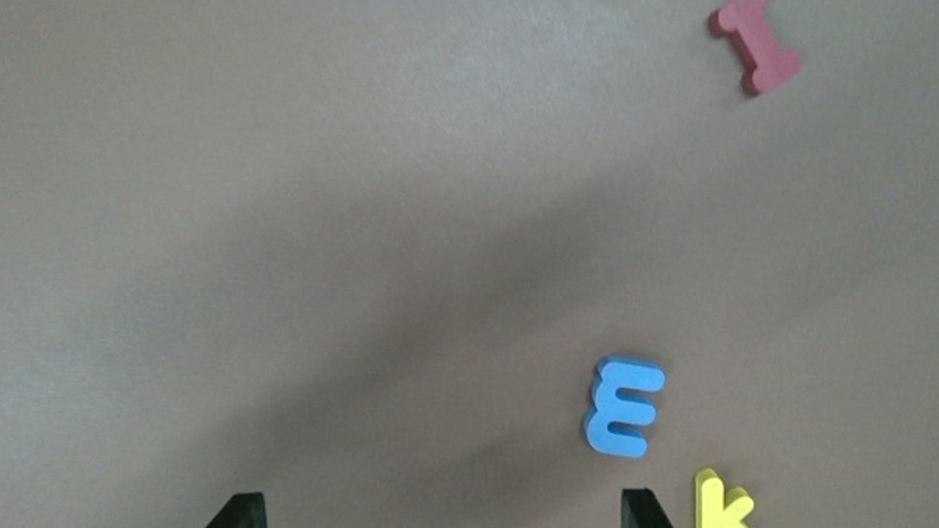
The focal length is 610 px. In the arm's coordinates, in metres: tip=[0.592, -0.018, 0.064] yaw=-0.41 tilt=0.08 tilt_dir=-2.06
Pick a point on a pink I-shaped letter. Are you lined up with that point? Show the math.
Pink I-shaped letter: at (742, 21)
Spot straight below the gripper: (455, 402)
Gap right in the picture ≈ 0.096 m
Gap up in the picture ≈ 0.135 m
Picture right, in the arm's axes = (cos(yaw), sin(yaw)) = (cos(-0.41), sin(-0.41)) = (0.917, -0.399)
Picture up, in the arm's axes = (-sin(yaw), cos(yaw)) = (0.399, 0.917)
Move = gap right × picture right + gap up × picture up = 0.096 × (0.917, -0.399) + 0.135 × (0.399, 0.917) = (0.142, 0.085) m
New position = tip + move = (0.592, -0.018) + (0.142, 0.085) = (0.734, 0.067) m
Distance to move = √(0.142² + 0.085²) = 0.165 m
Lined up (within 0.02 m)? 0.165 ≥ 0.02, so no
